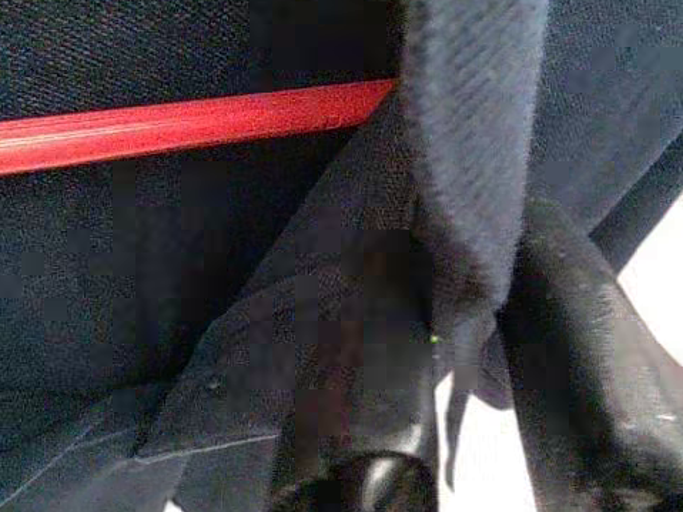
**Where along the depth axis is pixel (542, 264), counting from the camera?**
Approximately 7.1 cm

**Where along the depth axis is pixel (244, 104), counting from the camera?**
Approximately 12.5 cm

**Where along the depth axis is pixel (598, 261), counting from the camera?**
Approximately 7.0 cm

